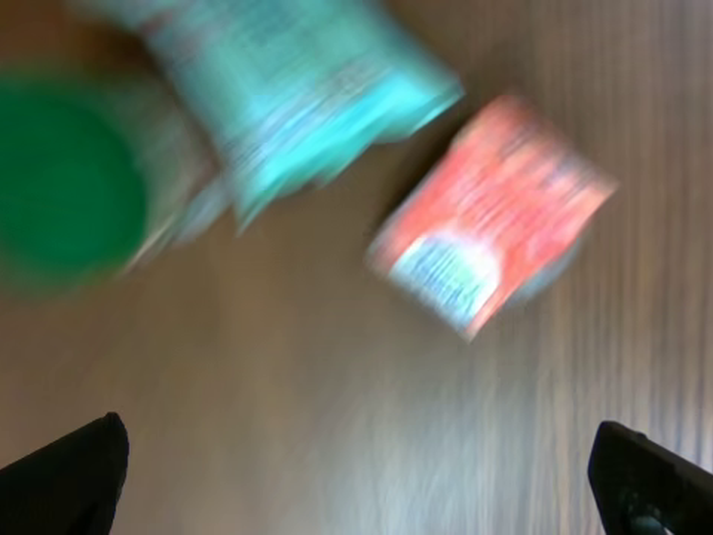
(1) Depth to the spot at (x=617, y=480), please.
(1) 14.2 centimeters (2) 8.5 centimeters
Solution: 2
(2) How far is the spot at (x=259, y=76) from me, looking through this camera?
(1) 72.0 centimeters (2) 8.1 centimeters (3) 16.8 centimeters (4) 34.8 centimeters
Solution: 3
(3) Tell me the distance from the viewpoint to the spot at (x=462, y=341).
(1) 22.2 centimeters (2) 46.6 centimeters
Solution: 1
(4) What's the range from the camera to the spot at (x=516, y=299)?
(1) 21.1 centimeters (2) 38.3 centimeters
Solution: 1
(5) What's the distance from my viewpoint to the spot at (x=303, y=330)?
(1) 12.8 centimeters (2) 23.8 centimeters
Solution: 2
(6) Range to the spot at (x=507, y=110)?
(1) 19.0 centimeters (2) 8.7 centimeters
Solution: 1
